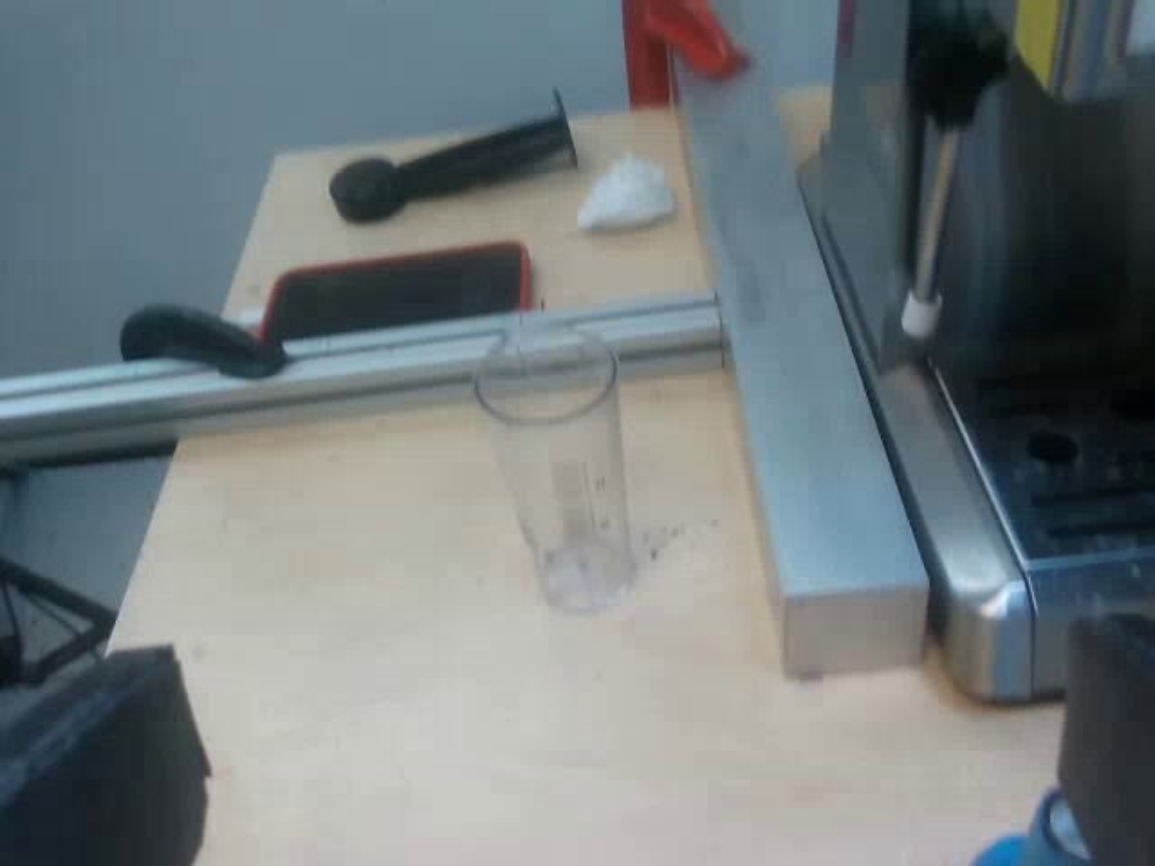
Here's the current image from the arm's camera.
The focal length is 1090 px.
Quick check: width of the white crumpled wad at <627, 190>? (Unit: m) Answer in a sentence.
The width of the white crumpled wad at <627, 190> is 0.050 meters.
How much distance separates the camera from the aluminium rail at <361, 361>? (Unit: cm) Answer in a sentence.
The range from the camera to the aluminium rail at <361, 361> is 55.0 centimeters.
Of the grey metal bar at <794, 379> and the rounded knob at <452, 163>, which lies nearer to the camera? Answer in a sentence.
Checking the grey metal bar at <794, 379> against the rounded knob at <452, 163>, the one with less depth is the grey metal bar.
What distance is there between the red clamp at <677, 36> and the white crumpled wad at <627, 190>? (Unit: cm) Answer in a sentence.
The white crumpled wad at <627, 190> lies at a distance from the red clamp at <677, 36> of about 12.3 centimeters.
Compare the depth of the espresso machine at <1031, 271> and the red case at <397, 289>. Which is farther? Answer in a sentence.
Between the espresso machine at <1031, 271> and the red case at <397, 289>, the one lying at greater depth is the red case.
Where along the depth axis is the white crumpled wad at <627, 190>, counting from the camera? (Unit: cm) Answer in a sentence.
From the lens, the white crumpled wad at <627, 190> is about 64.6 centimeters away.
